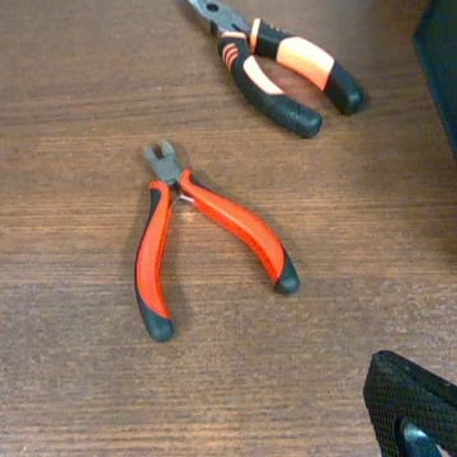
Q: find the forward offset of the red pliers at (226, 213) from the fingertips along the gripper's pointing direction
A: 11.5 cm
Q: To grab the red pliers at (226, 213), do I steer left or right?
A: right
